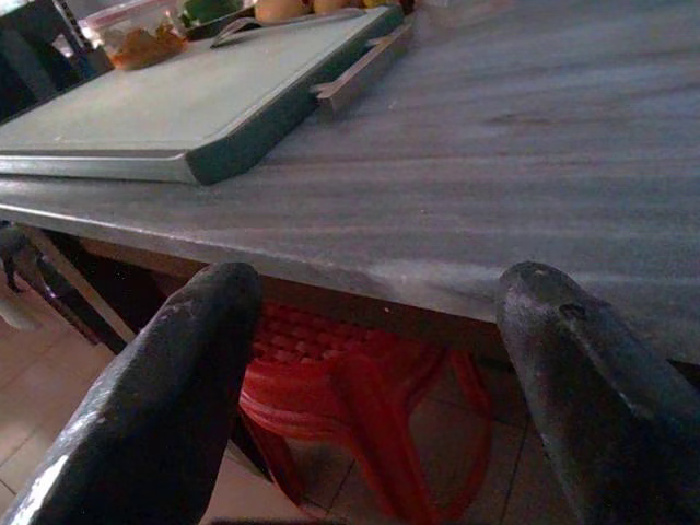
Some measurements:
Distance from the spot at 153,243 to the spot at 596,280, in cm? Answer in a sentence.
The vector from the spot at 596,280 to the spot at 153,243 has a length of 22.5 centimetres.
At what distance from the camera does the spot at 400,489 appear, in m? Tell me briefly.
The spot at 400,489 sits 0.641 metres from the camera.
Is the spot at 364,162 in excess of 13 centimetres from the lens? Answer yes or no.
yes
